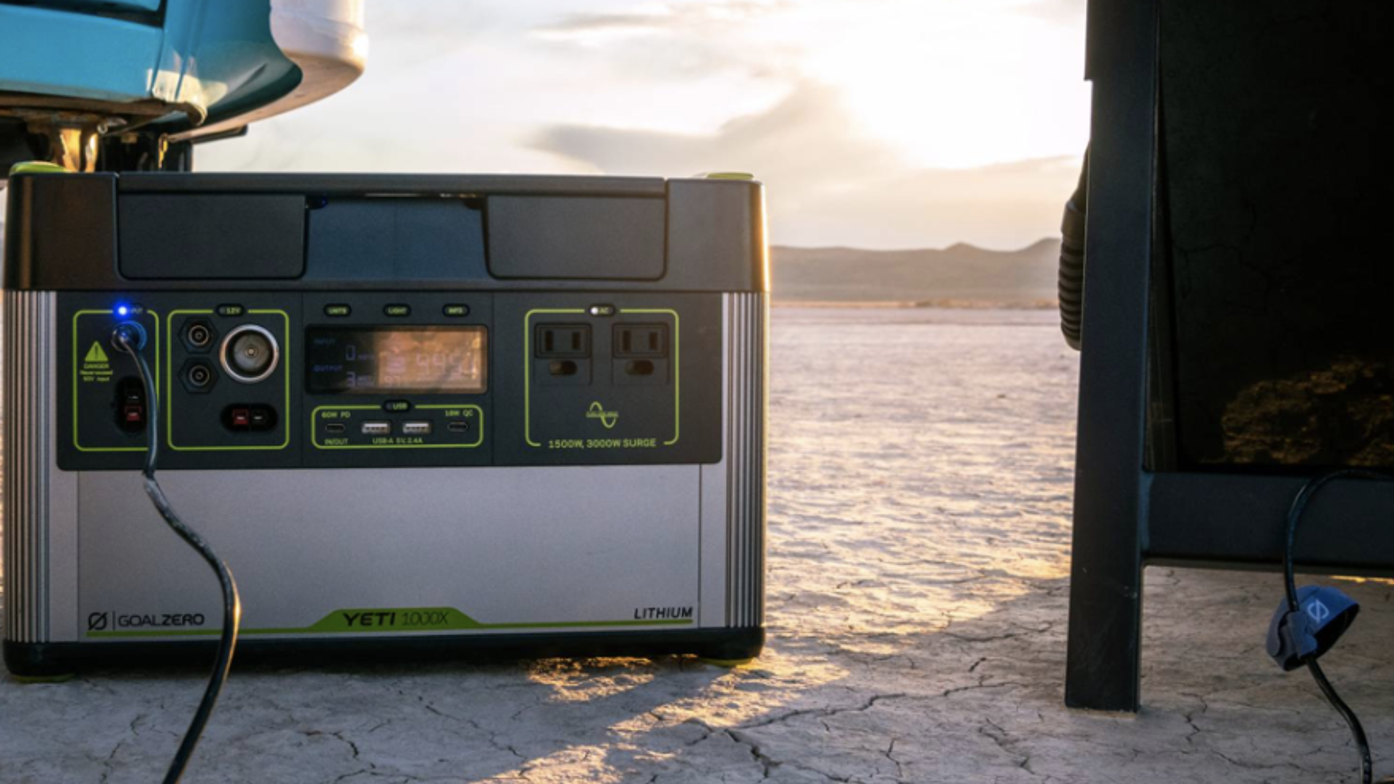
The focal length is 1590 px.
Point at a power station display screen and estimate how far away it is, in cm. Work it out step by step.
Position in the image: (400, 361)
Opposite edges: (310, 362), (487, 361)
Apparent size = √((487 − 310)² + (362 − 361)²) = 177 px
Physical size ≈ 9.1 cm
Distance from the camera = focal length × physical size / apparent size = 1590 × 9.1 / 177 = 81.7 cm
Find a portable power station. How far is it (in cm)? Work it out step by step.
Position in the image: (382, 415)
Opposite edges: (5, 415), (762, 415)
Apparent size = 762 − 5 = 757 px
Physical size ≈ 38.5 cm
Distance from the camera = focal length × physical size / apparent size = 1590 × 38.5 / 757 = 80.9 cm
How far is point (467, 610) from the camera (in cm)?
81.0
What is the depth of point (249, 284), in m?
0.803
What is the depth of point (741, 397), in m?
0.821
